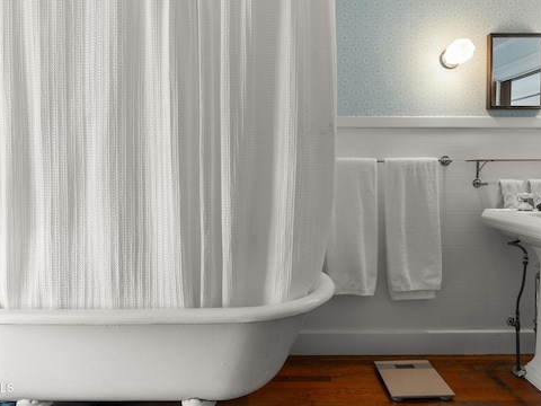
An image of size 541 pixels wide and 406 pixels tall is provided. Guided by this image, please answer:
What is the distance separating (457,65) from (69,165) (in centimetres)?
190

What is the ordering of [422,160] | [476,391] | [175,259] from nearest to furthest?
[175,259], [476,391], [422,160]

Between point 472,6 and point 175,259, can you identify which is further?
point 472,6

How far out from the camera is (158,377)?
116 cm

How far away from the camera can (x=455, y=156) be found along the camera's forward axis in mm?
2211

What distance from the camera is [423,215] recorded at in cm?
214

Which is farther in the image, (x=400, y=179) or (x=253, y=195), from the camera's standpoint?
(x=400, y=179)

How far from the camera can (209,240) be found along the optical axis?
111 cm

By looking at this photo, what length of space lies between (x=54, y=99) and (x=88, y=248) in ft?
1.27

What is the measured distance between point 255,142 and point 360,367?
1437 mm

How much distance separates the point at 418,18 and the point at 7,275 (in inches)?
83.2

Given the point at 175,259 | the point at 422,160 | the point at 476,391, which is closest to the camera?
the point at 175,259

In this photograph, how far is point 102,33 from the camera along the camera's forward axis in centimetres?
113

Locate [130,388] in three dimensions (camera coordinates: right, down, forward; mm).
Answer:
(-362, 481, 1165)

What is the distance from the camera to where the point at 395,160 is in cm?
214

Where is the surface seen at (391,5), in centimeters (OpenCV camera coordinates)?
(63, -102, 223)

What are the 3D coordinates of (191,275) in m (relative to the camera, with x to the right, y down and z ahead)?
(-0.20, 0.19, 1.13)

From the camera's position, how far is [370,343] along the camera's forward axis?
2.23 meters

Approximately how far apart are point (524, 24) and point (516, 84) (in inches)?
12.7

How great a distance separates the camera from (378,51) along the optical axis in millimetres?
2235

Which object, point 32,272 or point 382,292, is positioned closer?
point 32,272

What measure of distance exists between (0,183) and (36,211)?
0.12 metres

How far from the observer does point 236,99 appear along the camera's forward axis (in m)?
1.11
